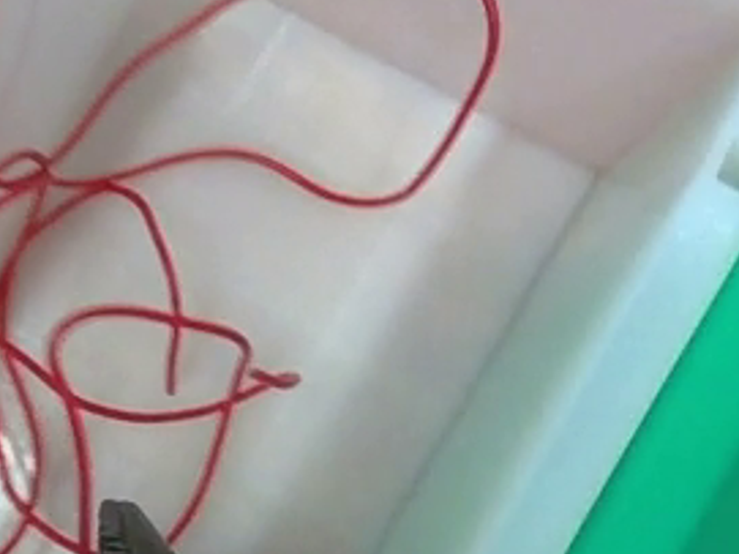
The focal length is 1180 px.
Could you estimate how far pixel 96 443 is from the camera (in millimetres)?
227

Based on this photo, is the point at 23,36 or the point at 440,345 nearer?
the point at 23,36

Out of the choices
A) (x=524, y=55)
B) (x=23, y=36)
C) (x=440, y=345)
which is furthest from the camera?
(x=440, y=345)

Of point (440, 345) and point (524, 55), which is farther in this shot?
point (440, 345)

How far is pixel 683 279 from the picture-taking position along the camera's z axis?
170 mm

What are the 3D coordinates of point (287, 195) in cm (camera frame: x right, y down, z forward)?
(-1.7, -1.6, 24.4)

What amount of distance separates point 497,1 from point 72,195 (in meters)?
0.089

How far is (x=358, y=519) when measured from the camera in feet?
0.758

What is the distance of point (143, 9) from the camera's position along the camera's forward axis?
0.809 feet

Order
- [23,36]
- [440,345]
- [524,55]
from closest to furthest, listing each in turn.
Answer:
1. [23,36]
2. [524,55]
3. [440,345]

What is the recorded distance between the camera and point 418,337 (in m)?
0.241

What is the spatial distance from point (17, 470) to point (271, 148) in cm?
8.3

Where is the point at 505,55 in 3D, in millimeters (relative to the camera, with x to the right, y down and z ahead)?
(22, -38, 223)

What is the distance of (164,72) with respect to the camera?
245 mm

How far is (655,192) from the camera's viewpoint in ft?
0.617

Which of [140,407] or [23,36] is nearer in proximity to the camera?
[23,36]

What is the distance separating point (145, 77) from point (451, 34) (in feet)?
0.204

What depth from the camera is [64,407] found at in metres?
0.228

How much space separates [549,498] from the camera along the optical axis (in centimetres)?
16.1

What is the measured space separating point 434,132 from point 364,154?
0.57 inches

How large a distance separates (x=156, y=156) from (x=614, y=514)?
0.401ft

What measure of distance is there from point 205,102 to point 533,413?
0.108m

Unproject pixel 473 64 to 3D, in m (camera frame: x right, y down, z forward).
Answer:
(0.017, -0.039, 0.232)
